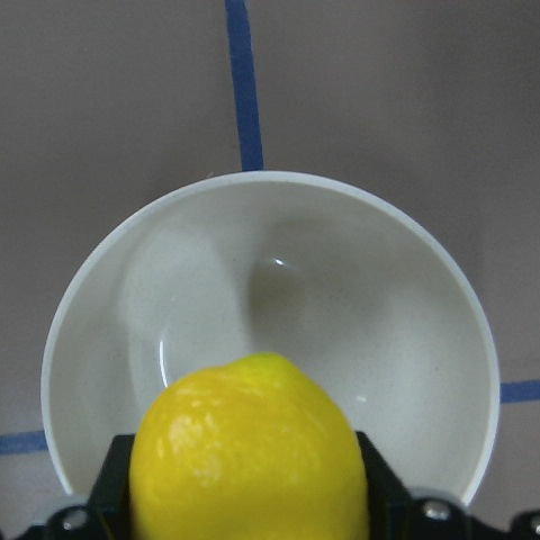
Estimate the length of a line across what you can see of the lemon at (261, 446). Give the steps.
Real size ≈ 5.7 cm
Edges: (134, 446), (358, 446)
Size in pixels = 358 - 134 = 224 px
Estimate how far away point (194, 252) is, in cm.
22.8
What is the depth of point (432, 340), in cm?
23.2
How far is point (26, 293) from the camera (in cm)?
24.8
